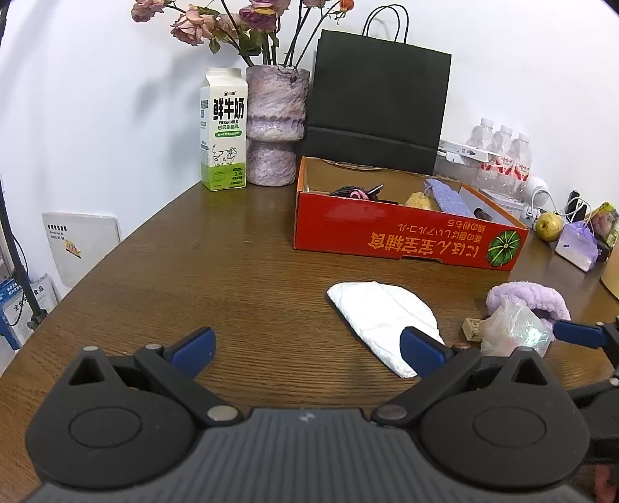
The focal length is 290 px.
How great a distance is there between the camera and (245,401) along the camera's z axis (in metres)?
0.165

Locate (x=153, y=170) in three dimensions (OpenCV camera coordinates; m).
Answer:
(-0.409, -0.233, 0.661)

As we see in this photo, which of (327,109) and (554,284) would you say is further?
(327,109)

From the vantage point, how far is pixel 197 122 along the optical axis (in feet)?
1.966

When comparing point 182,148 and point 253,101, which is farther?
point 182,148

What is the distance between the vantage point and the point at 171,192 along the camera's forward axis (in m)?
0.691

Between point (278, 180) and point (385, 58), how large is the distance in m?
0.320

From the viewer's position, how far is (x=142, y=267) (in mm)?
278

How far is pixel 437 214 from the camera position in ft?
1.012

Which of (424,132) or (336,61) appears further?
(424,132)

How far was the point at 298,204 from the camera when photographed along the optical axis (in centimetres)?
31.0

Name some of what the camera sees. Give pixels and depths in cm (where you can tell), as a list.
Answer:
- white cloth [383,311]: 23.6 cm
- cable [354,192]
- box [406,242]: 33.0 cm

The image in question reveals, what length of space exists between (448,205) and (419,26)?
0.446m

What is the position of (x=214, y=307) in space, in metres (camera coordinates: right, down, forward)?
(-0.082, 0.043, 0.241)

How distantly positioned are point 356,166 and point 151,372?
0.494 meters

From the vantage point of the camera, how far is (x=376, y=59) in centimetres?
42.8

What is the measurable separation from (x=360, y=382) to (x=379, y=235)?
7.30 inches

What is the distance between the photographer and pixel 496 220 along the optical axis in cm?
39.3
